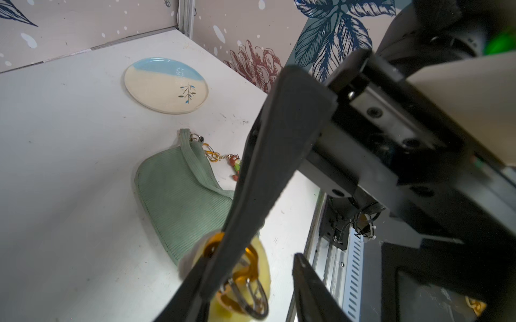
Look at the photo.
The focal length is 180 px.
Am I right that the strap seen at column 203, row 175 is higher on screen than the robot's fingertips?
Yes.
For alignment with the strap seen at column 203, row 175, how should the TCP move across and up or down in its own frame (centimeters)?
10.6 cm left, 11.0 cm down.
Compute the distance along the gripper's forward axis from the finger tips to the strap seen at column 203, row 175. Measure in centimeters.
25.4 cm.
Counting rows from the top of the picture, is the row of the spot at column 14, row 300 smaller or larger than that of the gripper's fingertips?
Larger.
